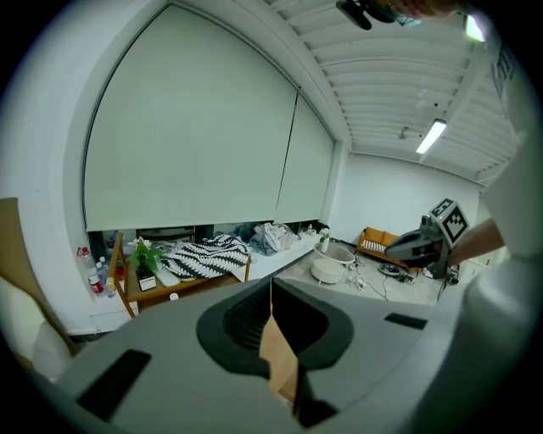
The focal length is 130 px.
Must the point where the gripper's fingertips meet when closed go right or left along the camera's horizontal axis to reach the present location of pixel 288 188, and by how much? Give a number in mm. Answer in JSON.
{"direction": "right", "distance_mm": 219}

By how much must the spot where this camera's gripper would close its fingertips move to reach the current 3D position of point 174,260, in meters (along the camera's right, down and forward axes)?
(-0.444, 0.143, 0.375)

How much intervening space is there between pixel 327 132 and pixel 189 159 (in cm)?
263.2

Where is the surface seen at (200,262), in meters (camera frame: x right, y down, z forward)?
(-0.321, 0.207, 0.529)

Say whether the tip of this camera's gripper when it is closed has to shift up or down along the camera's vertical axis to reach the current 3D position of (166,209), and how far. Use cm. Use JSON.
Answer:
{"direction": "up", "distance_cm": 10.4}

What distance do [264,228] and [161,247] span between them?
108.5 centimetres

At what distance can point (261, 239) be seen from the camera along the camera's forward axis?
58.45 inches

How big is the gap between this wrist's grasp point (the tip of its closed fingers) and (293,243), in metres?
1.904

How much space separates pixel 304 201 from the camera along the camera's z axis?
6.975 feet

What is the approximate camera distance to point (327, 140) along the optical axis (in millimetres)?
2276

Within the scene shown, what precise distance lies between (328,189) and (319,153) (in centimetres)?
98.1

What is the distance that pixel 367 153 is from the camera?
2.875 meters

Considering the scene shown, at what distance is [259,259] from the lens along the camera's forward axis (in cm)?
132.0

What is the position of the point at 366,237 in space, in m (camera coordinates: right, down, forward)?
(2.531, 0.546, 2.949)

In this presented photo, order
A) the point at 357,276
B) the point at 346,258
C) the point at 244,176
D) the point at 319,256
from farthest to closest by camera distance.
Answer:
1. the point at 319,256
2. the point at 357,276
3. the point at 346,258
4. the point at 244,176

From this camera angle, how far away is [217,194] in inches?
38.45

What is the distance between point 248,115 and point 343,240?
386.2 centimetres

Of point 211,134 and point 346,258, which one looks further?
point 346,258

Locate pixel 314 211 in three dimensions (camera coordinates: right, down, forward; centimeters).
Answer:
(89.2, -12.0, 256.5)

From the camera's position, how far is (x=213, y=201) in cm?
96.6

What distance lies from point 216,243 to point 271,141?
1.142 metres

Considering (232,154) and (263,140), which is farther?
(263,140)

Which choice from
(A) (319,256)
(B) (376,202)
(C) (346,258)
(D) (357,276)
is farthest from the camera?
(B) (376,202)

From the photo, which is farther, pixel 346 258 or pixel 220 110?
pixel 346 258

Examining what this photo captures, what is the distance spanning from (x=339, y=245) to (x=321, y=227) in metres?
1.222

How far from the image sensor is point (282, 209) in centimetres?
172.3

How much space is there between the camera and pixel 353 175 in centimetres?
325.9
